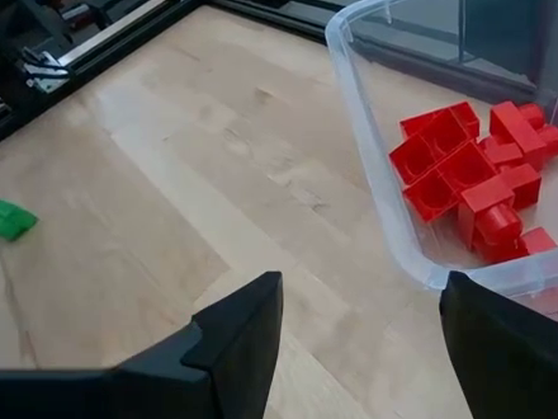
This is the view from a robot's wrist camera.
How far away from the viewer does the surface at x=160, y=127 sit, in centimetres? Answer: 59.4 cm
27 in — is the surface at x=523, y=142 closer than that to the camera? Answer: yep
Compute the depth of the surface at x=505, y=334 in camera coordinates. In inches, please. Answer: 2.7 in
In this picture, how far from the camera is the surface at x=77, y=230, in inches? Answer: 20.2 in
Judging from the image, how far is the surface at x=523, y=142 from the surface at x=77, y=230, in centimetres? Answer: 48.4 cm
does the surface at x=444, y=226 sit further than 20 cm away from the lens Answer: yep
